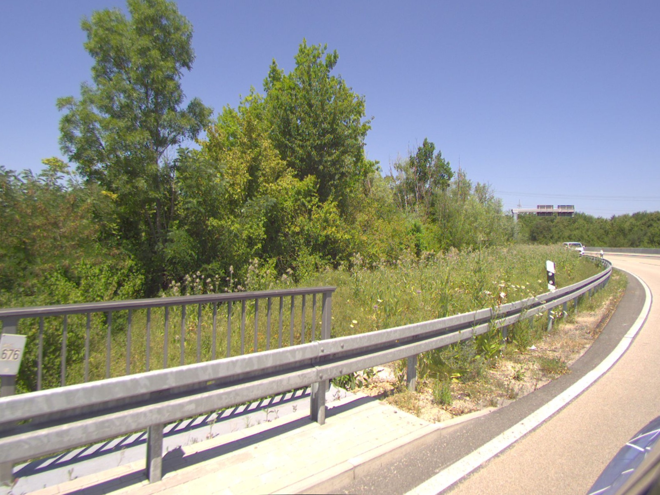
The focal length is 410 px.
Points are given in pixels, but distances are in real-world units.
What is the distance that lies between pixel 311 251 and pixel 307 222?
1074 mm

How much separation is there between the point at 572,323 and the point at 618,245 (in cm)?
8876

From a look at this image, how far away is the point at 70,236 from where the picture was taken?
10621mm

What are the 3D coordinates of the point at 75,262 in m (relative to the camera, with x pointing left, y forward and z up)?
(5.54, 8.68, -0.33)

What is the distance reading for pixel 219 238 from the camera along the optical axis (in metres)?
10.8

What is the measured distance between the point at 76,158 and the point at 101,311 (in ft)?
11.4

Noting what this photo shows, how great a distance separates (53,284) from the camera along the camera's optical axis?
25.6 feet

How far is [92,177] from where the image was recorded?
32.8 ft

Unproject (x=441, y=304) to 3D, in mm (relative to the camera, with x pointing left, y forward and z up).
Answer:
(-2323, 8675, -1149)

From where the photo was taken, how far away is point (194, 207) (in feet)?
36.2

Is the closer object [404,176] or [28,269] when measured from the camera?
[28,269]

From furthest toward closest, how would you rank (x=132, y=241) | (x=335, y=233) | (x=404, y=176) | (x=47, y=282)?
1. (x=404, y=176)
2. (x=335, y=233)
3. (x=132, y=241)
4. (x=47, y=282)

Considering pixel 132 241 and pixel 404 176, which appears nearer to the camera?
pixel 132 241

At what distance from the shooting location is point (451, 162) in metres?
46.0

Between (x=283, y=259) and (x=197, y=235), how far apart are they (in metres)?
3.86

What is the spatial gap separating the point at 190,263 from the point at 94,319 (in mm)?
2993

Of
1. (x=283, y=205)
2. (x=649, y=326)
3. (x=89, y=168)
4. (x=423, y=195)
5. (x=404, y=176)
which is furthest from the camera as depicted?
(x=404, y=176)

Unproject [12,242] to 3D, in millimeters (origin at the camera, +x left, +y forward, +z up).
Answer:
(7138, 8872, 97)

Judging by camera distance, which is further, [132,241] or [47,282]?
[132,241]

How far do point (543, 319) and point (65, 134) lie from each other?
1094cm

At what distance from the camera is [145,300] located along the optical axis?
1043 centimetres

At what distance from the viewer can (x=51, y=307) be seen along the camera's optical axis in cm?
645

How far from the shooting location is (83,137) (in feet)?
30.2
